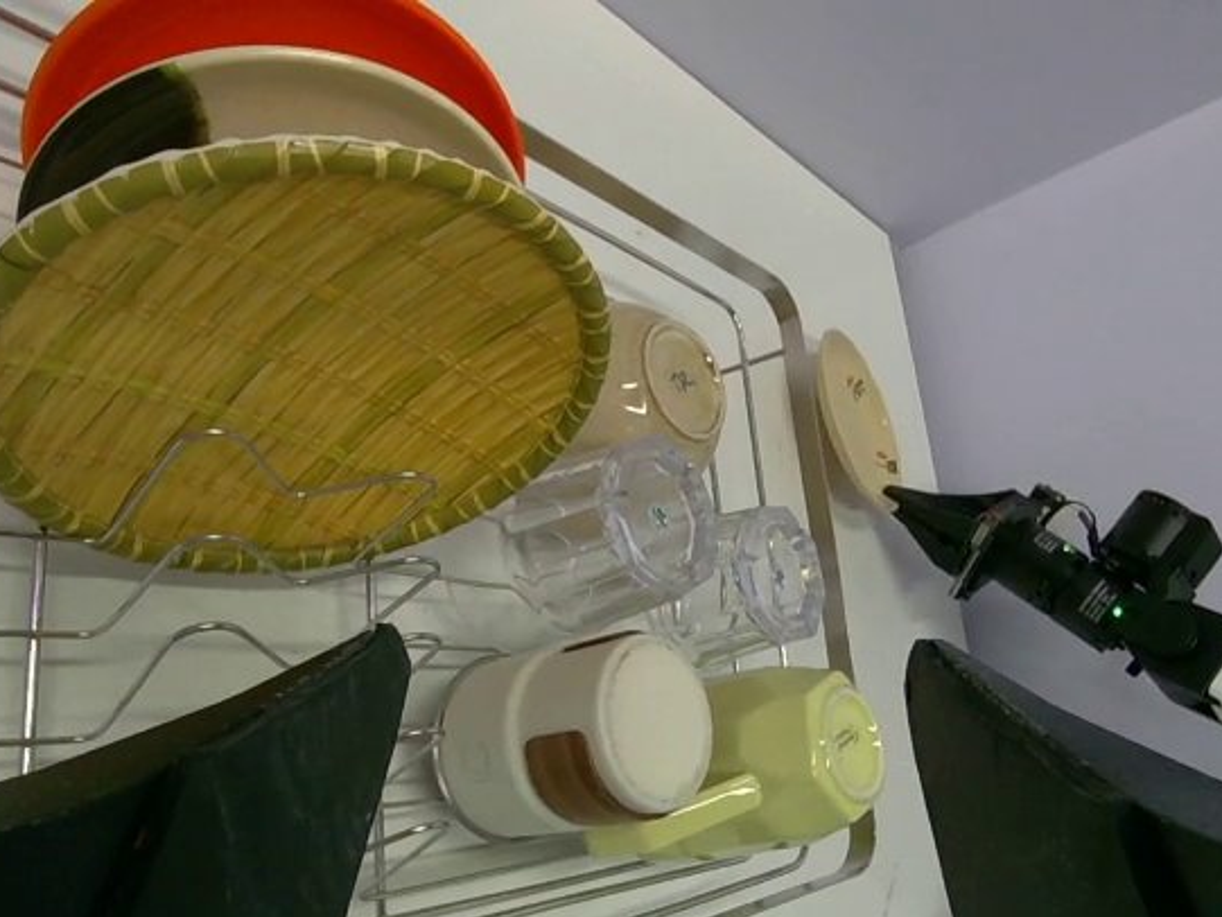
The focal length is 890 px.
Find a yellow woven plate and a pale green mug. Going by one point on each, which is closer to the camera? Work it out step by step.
Yellow woven plate: pixel (285, 339), depth ≈ 25.0 cm
Pale green mug: pixel (805, 746), depth ≈ 35.2 cm
Comparison: 25.0 < 35.2
Closer to the camera: yellow woven plate
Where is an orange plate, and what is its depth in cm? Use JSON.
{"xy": [240, 32], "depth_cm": 23.4}
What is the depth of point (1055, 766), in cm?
9.0
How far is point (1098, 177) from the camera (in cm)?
86.0
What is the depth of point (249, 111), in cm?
24.1
